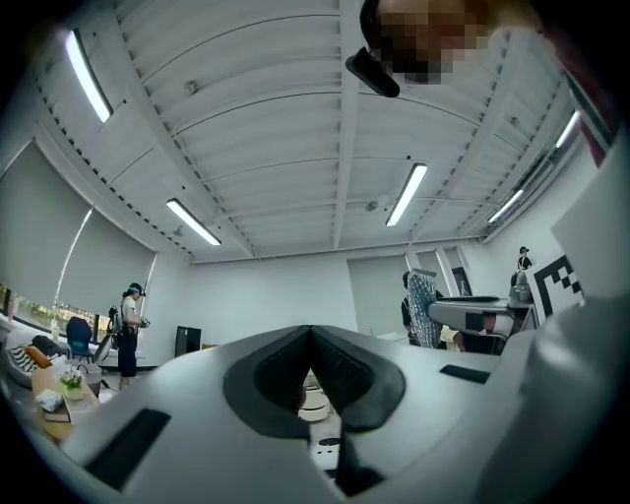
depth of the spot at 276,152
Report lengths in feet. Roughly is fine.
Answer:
5 feet
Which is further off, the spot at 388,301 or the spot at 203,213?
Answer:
the spot at 388,301
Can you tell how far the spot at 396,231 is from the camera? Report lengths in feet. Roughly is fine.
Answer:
10 feet
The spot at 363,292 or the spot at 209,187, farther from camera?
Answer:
the spot at 363,292
